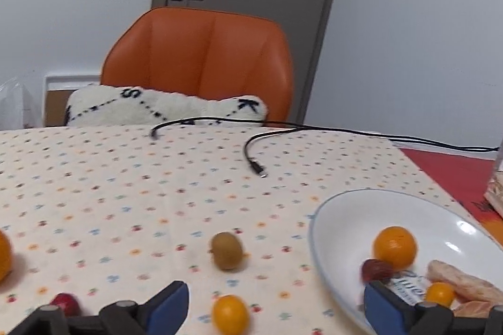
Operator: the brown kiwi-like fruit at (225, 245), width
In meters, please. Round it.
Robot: 0.02 metres.
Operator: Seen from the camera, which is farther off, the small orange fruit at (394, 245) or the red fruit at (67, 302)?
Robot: The small orange fruit.
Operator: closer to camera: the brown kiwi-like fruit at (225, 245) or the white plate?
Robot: The brown kiwi-like fruit.
